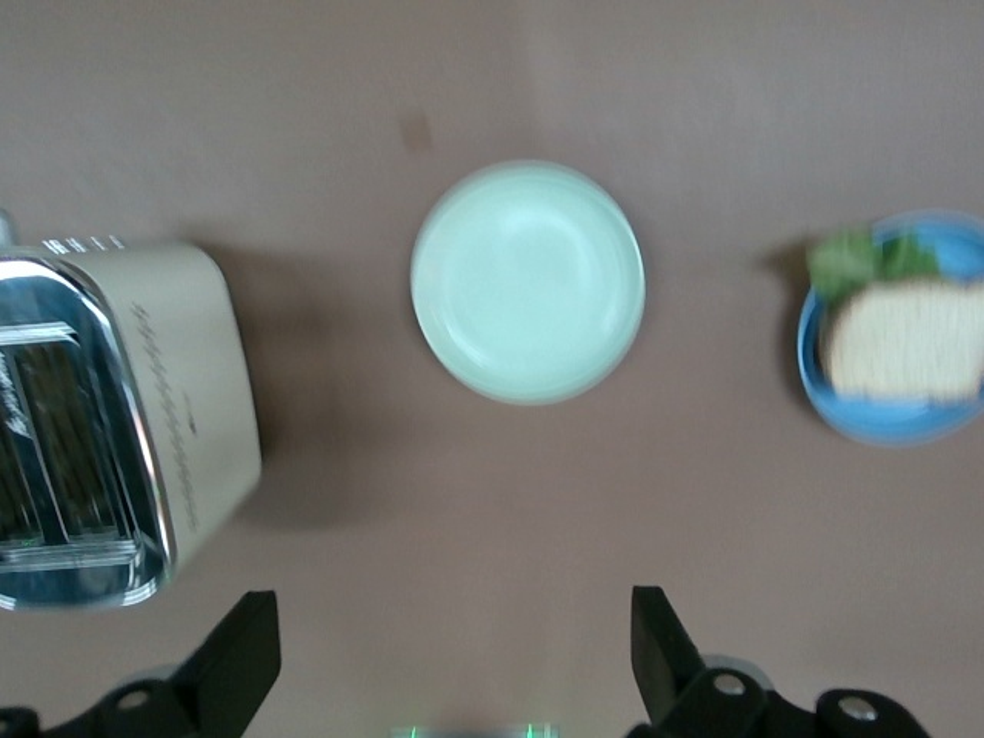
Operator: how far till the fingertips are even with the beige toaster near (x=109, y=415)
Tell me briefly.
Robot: 21.9 cm ahead.
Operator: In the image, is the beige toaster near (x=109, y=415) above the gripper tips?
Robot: Yes.
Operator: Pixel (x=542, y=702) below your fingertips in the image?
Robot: Yes.
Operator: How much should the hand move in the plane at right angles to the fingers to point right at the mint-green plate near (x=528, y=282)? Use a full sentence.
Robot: 3.7 cm to the right and 11.3 cm up should do it.
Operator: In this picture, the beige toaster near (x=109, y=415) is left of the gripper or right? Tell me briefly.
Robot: I'd say left.
